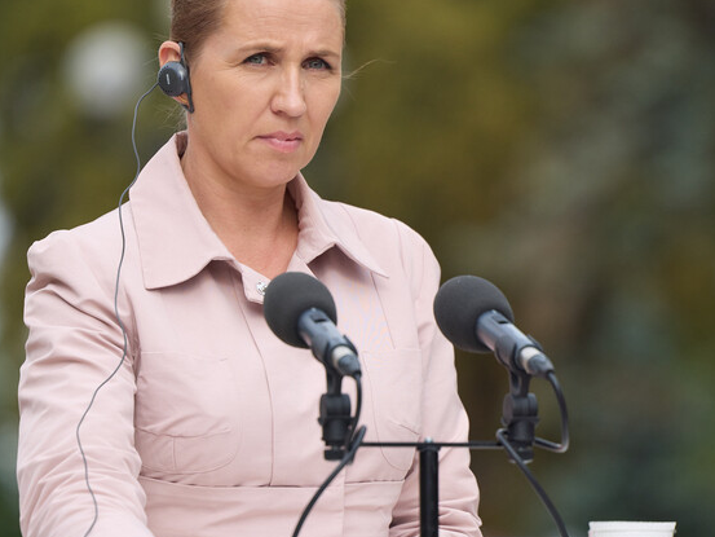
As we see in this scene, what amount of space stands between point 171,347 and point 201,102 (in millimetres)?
539

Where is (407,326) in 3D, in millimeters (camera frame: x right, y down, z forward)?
(91, 105, 6737)

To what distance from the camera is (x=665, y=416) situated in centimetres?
2427

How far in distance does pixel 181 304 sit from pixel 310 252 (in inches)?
17.1

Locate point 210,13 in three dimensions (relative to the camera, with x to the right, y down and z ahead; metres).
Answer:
(-0.26, -0.44, 6.48)

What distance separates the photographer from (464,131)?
26706mm

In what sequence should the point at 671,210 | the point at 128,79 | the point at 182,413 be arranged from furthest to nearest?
the point at 128,79 → the point at 671,210 → the point at 182,413

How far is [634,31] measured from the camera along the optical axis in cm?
2134

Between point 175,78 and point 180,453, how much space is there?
0.74m

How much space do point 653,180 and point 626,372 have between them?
3897mm

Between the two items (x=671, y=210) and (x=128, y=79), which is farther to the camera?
(x=128, y=79)

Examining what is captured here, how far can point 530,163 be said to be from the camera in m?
24.3

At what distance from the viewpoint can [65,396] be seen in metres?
5.88

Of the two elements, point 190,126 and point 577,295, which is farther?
point 577,295

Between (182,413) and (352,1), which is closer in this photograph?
(182,413)

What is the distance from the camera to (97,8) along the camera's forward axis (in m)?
27.3

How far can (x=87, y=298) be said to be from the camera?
6164 mm

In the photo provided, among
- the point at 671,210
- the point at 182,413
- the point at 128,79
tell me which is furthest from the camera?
the point at 128,79

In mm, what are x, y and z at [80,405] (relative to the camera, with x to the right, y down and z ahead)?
(-435, 216, 5849)

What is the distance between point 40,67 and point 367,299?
863 inches

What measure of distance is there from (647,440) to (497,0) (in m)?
4.51

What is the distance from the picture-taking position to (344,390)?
648cm

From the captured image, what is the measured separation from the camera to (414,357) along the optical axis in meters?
6.65
